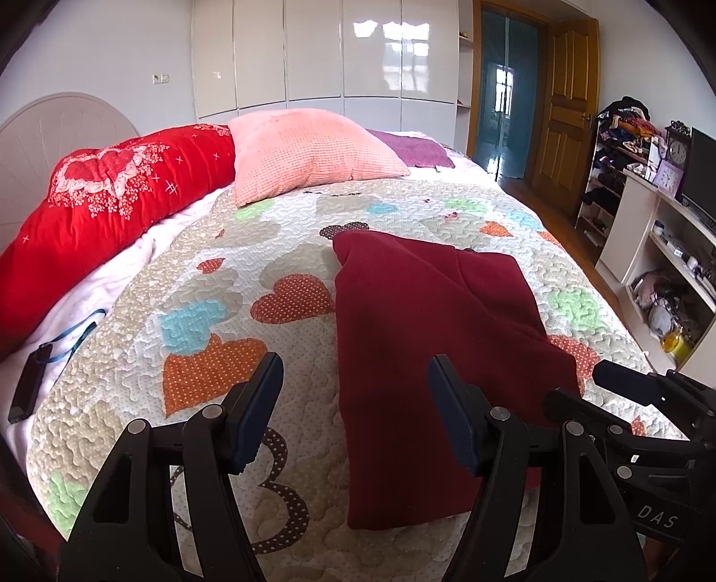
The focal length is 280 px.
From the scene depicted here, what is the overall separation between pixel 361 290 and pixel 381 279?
0.79 inches

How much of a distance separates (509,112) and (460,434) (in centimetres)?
350.5

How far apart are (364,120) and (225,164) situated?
152.1 cm

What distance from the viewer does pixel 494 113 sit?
7.544 feet

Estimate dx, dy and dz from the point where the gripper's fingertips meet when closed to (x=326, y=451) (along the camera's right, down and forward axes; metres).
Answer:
(-0.019, 0.079, 0.045)

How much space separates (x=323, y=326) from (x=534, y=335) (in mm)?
195

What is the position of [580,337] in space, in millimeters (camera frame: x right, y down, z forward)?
(266, 51, 242)

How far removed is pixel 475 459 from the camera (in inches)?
2.51

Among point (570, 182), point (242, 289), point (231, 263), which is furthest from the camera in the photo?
point (570, 182)

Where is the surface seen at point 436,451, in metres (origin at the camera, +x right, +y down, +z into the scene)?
(0.047, 0.089, 0.133)

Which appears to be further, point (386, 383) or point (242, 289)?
point (242, 289)

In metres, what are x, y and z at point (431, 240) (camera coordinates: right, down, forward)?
(0.120, -0.083, 0.413)

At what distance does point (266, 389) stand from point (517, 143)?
3.571 metres

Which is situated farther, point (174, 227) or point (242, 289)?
point (174, 227)

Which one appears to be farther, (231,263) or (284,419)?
(231,263)

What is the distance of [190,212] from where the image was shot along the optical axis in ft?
1.879

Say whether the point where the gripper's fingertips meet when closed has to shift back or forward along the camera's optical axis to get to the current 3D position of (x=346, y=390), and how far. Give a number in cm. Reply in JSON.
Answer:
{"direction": "forward", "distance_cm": 4.2}

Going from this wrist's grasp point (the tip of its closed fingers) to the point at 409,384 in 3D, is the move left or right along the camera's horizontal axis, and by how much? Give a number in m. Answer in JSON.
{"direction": "right", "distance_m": 0.035}

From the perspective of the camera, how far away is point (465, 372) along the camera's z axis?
0.168 meters

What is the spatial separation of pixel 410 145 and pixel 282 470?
3.183 ft

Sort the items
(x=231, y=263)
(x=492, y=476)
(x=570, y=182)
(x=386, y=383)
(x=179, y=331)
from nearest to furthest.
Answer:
(x=492, y=476) → (x=386, y=383) → (x=179, y=331) → (x=231, y=263) → (x=570, y=182)

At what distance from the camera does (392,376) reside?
0.170m

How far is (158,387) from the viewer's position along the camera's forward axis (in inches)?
8.05

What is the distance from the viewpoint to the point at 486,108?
2262 millimetres

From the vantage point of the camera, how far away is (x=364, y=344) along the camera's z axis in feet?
0.627

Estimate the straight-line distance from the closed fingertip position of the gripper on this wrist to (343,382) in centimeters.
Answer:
5.4

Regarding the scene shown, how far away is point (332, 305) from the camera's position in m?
0.297
